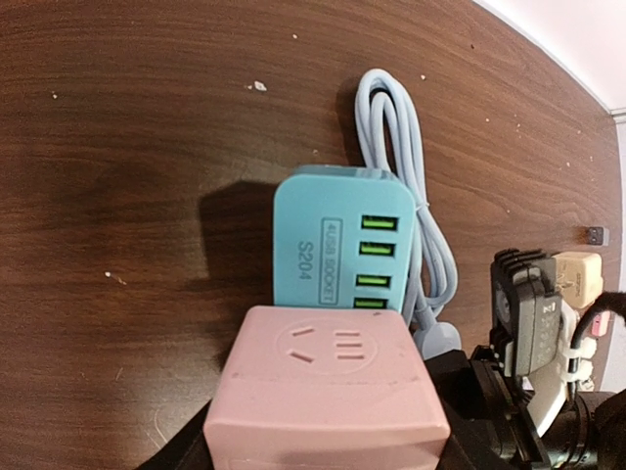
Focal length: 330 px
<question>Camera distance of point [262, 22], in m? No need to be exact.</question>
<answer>0.18 meters</answer>
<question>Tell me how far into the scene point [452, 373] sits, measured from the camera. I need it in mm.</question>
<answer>169 millimeters</answer>
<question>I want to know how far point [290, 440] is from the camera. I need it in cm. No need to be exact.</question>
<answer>7 centimeters</answer>
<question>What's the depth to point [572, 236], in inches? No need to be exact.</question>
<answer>14 inches</answer>
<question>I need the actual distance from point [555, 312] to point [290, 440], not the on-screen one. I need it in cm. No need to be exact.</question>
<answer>12 centimeters</answer>
